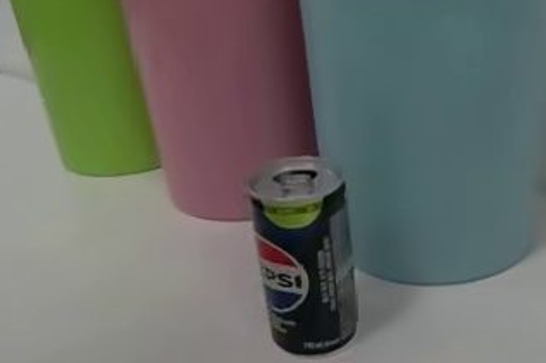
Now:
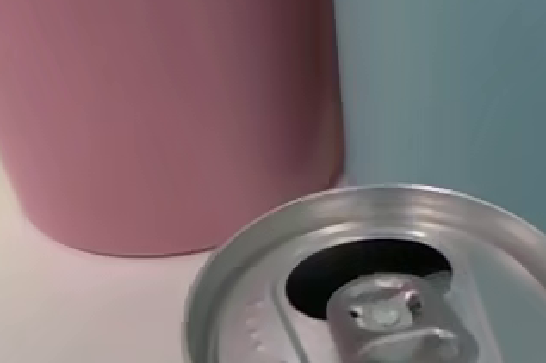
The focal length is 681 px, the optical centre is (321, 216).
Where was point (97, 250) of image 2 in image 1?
[206, 216]
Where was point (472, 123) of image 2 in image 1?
[350, 145]
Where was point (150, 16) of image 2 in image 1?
[239, 106]
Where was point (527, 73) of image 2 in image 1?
[363, 127]
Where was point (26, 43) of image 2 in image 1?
[185, 116]
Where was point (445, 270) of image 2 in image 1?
[314, 174]
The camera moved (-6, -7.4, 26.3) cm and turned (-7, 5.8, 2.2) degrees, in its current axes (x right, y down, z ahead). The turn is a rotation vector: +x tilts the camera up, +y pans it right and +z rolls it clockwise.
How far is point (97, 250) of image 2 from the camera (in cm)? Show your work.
Same point in image 1: (206, 216)
Lens distortion: small
With the camera's turn undone = (206, 216) rotated by (7, -5.8, -2.2) degrees = (131, 137)
Disparity in y = 137 - 250 = -113 px
Pixels from centre = 137 - 216 = -79 px
Depth = (focal length · move down - pixels from centre · move ahead) / disparity = (681 · (-7.4) - (-79) · 26.3) / (-113) = (-5039.4 - (-2077.7)) / (-113) = -2961.7 / (-113) = 26.2 cm
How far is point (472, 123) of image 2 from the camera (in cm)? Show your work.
Same point in image 1: (350, 145)
Lens distortion: small
With the camera's turn undone = (350, 145) rotated by (7, -5.8, -2.2) degrees = (276, 59)
Disparity in x = 276 - 472 = -196 px
Pixels from centre = 276 - 321 = -45 px
Depth = (focal length · move right - pixels from centre · move ahead) / disparity = (681 · (-6) - (-45) · 26.3) / (-196) = (-4086 - (-1183.5)) / (-196) = -2902.5 / (-196) = 14.8 cm
